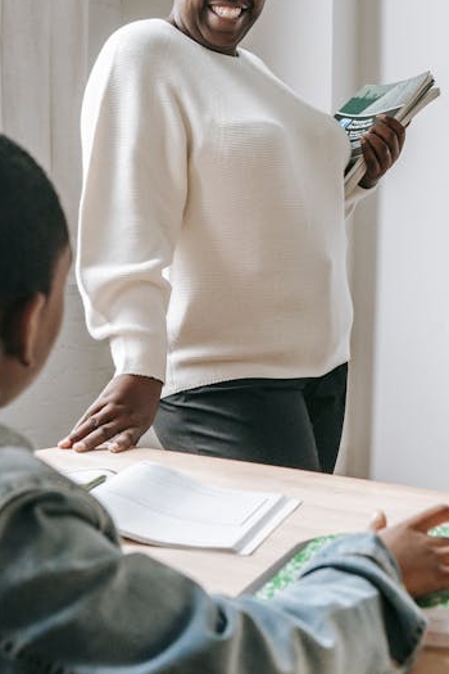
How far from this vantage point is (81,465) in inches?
61.4

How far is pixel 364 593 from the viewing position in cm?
93

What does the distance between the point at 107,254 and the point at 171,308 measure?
0.15 m

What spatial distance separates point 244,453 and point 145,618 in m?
1.00

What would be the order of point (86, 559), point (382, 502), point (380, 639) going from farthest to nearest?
point (382, 502), point (380, 639), point (86, 559)

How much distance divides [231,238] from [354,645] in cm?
93

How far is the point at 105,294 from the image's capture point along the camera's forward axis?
1.69m

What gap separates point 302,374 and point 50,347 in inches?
37.4

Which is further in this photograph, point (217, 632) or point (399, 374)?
point (399, 374)

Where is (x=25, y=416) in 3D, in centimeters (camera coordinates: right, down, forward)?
(-43, 17, 283)

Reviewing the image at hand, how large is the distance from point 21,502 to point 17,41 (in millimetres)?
2070

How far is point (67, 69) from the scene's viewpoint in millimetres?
2752

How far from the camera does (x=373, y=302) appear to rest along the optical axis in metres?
2.91

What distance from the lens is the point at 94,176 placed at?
1.72m

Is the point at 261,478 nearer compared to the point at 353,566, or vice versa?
the point at 353,566

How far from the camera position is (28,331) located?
841 mm

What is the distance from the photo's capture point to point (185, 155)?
1.73m

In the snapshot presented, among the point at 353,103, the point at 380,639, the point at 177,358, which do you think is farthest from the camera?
the point at 353,103

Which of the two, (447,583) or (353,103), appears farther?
(353,103)

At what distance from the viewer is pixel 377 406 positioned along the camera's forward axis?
2.93 meters

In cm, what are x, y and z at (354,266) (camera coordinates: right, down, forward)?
(30, -16, 293)

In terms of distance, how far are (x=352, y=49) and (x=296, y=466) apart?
140cm

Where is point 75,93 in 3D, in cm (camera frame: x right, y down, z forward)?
(-33, -53, 278)
